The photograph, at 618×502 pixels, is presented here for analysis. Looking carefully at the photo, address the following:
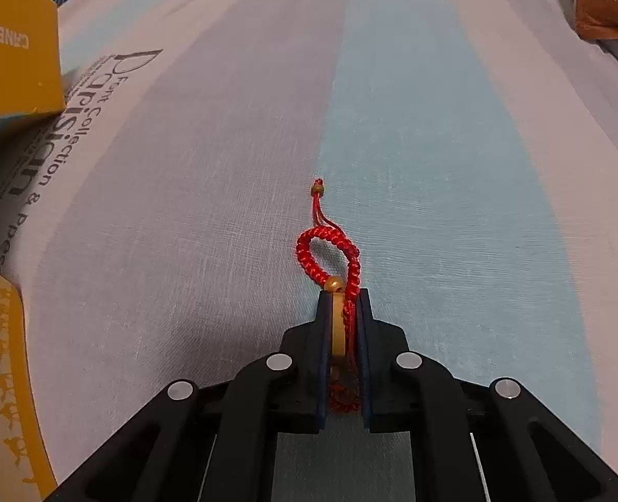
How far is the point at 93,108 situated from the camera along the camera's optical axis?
21.0 cm

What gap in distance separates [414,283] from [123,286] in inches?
5.34

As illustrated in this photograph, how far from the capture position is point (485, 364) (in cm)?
11.5

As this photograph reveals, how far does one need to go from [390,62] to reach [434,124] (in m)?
0.085

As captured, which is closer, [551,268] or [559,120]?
[551,268]

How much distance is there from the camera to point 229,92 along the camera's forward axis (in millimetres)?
205

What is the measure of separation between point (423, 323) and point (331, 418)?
0.055m

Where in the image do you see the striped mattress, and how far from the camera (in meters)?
(448, 146), 0.178 meters

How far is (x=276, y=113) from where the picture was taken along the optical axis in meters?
0.190

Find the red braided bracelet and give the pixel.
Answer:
(329, 260)

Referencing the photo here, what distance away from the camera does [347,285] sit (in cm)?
12.7

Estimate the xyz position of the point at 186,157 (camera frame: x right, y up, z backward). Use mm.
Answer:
(-74, 53, -172)

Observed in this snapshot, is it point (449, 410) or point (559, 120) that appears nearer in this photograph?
point (449, 410)

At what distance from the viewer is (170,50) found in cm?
24.9

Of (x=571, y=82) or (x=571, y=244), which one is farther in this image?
(x=571, y=82)

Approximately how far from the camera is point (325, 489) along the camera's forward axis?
9.4 centimetres

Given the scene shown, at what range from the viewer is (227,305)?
0.426 feet

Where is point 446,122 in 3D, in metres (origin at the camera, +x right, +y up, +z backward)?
(0.093, 0.088, -0.190)

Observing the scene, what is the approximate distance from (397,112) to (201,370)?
190 mm
